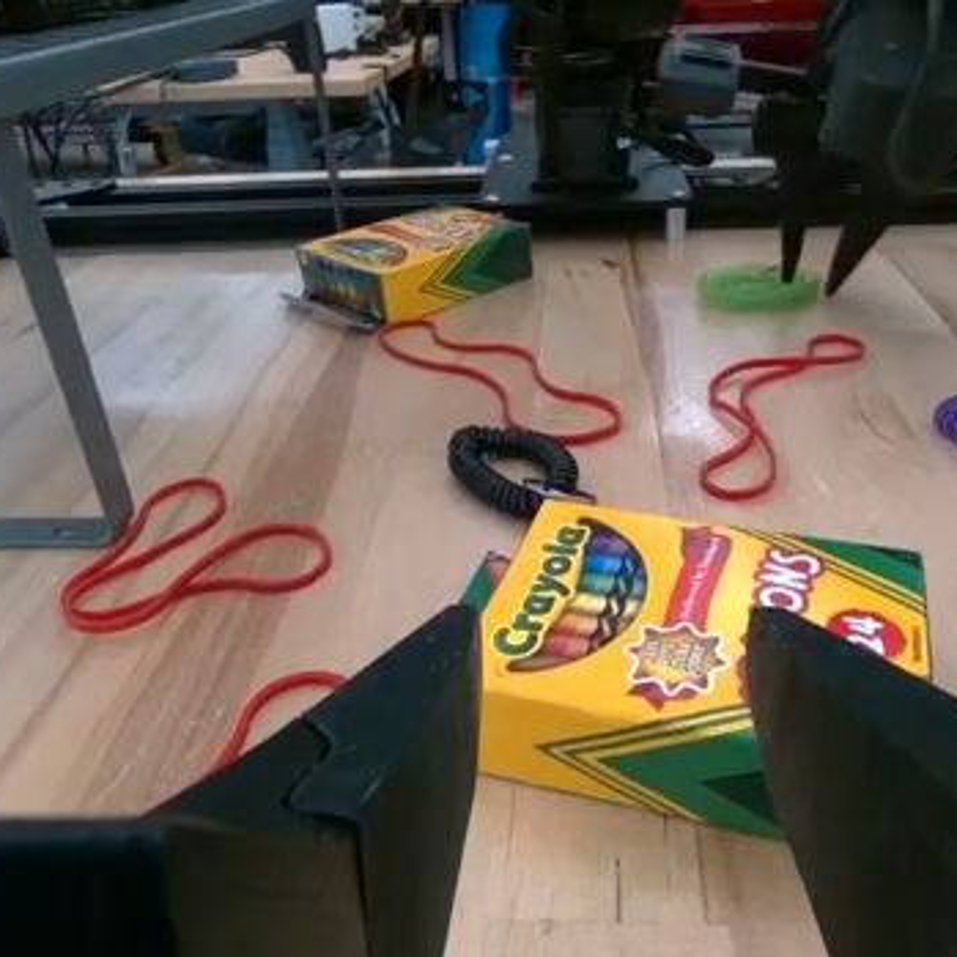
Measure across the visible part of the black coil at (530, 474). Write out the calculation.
Actual size ≈ 4.2 cm
Edges: (452, 469), (578, 478)
Size in pixels = √((578 - 452)² + (478 - 469)²) = 126 px
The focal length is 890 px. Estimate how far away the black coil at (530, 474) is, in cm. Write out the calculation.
Depth = focal length × actual size / size in pixels = 890 × 4.2 / 126 = 29.7 cm
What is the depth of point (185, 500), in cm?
29.9
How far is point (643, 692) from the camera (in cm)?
18.0
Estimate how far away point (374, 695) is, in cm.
8.1
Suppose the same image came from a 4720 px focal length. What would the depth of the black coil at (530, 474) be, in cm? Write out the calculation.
Depth = focal length × actual size / size in pixels = 4720 × 4.2 / 126 = 157.3 cm
